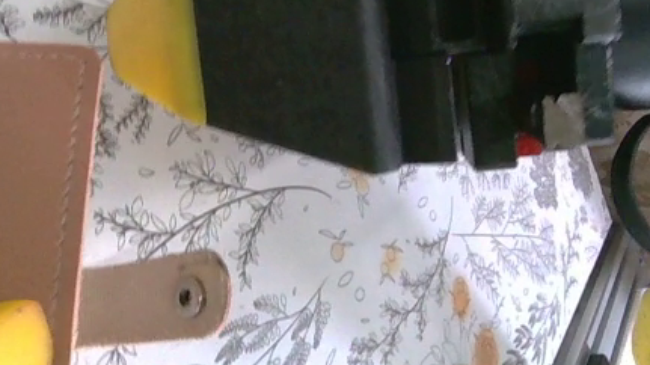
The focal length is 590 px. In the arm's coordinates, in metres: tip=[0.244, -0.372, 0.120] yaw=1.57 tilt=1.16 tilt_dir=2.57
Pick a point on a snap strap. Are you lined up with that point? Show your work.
Snap strap: at (151, 300)
Where the gripper would land if lowered vertically: (40, 346)
Error right in the picture ≈ 0.013 m
Error up in the picture ≈ 0.010 m
Picture right, in the arm's axes = (cos(yaw), sin(yaw)) = (cos(1.57), sin(1.57)) = (0.001, 1.000)
Picture up, in the arm's axes = (-sin(yaw), cos(yaw)) = (-1.000, 0.001)
Move = error right × picture right + error up × picture up = 0.013 × (0.001, 1.000) + 0.010 × (-1.000, 0.001) = (-0.010, 0.013) m
New position = tip + move = (0.244, -0.372) + (-0.010, 0.013) = (0.234, -0.359) m
Length of the move = √((-0.010)² + 0.013²) = 0.016 m
Lined up (within 0.02 m)? 0.016 < 0.02, so yes
